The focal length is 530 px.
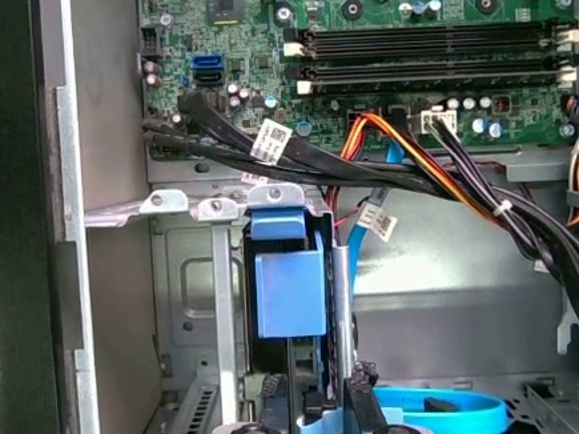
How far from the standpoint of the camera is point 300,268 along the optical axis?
0.521 feet

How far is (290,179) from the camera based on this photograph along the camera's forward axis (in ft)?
0.788

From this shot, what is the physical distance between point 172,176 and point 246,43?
0.289 feet

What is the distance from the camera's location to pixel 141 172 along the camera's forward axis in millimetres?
292

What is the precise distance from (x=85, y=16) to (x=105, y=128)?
0.048 meters

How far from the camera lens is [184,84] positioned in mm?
292

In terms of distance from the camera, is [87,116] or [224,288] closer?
[224,288]

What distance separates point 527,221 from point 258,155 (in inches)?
5.11

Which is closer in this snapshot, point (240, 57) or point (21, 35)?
point (21, 35)

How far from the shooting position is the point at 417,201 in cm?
31.8

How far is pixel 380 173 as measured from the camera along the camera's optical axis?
0.244 m

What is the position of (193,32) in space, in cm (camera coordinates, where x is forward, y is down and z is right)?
(29.1, -10.4, -5.4)

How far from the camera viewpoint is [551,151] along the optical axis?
0.304 meters

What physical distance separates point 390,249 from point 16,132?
0.752 feet

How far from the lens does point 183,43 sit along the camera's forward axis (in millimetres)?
292

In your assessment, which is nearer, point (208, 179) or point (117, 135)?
point (117, 135)

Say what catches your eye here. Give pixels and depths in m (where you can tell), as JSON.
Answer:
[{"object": "disk", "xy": [289, 277], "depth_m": 0.159}, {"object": "metal drive cage", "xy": [194, 306], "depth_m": 0.322}, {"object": "blue flat cable", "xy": [445, 409]}]

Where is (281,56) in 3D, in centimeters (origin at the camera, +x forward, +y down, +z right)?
(29.2, -9.0, -0.5)
